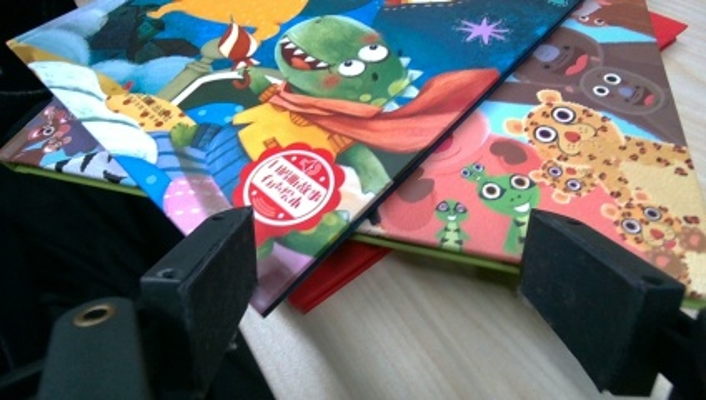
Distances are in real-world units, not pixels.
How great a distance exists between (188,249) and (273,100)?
9.3 cm

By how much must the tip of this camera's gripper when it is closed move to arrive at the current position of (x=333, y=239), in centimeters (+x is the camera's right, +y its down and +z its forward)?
(-1.4, 0.4, -1.2)

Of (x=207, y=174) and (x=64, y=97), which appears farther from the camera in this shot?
(x=64, y=97)

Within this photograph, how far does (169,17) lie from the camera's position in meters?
0.189

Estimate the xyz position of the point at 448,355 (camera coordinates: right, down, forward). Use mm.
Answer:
(33, 54, 124)

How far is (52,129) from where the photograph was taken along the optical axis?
159 millimetres

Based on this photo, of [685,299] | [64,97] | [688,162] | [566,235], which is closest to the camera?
[566,235]

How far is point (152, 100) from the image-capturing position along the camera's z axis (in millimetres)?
154

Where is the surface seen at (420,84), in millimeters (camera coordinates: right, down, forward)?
(27, -47, 146)

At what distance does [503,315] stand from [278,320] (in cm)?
8.2

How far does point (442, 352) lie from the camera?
4.90 inches

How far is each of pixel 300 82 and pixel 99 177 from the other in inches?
3.47

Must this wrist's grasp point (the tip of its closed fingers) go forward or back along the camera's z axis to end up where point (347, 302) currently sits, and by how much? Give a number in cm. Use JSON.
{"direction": "forward", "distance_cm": 2.5}

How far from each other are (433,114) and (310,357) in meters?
0.100

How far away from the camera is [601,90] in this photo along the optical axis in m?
0.143

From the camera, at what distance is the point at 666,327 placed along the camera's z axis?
0.060m

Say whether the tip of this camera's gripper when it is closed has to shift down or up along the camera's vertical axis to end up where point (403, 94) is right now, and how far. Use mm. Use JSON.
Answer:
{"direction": "up", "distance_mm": 48}

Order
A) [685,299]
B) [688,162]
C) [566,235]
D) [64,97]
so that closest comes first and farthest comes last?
1. [566,235]
2. [685,299]
3. [688,162]
4. [64,97]

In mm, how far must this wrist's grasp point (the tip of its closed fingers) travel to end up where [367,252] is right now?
32

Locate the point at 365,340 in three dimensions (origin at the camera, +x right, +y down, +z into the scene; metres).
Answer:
(0.005, 0.051, 0.129)

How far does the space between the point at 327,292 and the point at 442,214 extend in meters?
0.053

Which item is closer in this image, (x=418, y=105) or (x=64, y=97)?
(x=418, y=105)

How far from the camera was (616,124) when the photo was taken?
13.3 cm

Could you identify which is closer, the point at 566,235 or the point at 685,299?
the point at 566,235

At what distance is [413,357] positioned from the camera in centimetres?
12.5

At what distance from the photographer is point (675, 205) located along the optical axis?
0.370 feet

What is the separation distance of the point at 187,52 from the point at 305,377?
15.3 centimetres
